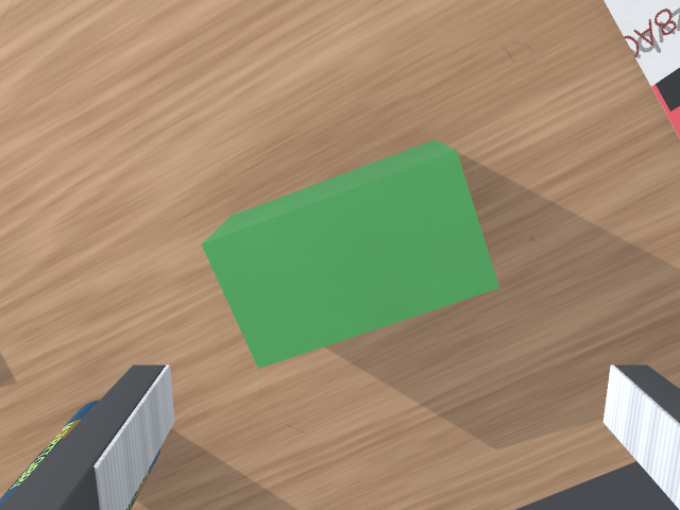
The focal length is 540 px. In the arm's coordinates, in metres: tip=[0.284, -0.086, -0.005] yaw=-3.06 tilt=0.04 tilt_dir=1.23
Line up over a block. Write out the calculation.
Block: at (352, 254)
Where the gripper would land: (374, 285)
Gap right in the image: about -0.008 m
Gap up in the image: about 0.011 m
Image right, in the arm's axes = (cos(yaw), sin(yaw)) = (cos(-3.06), sin(-3.06)) = (-0.997, -0.082)
Image up, in the arm's axes = (-sin(yaw), cos(yaw)) = (0.082, -0.997)
Move = gap right * image right + gap up * image up = -0.008 * (-0.997, -0.082) + 0.011 * (0.082, -0.997) = (0.009, -0.010) m
New position = tip + move = (0.284, -0.086) + (0.009, -0.010) = (0.293, -0.096) m
Length of the move = sqrt(0.009^2 + (-0.010)^2) = 0.013 m
Lined up before the move (within 0.02 m)? 0.013 < 0.02, so yes
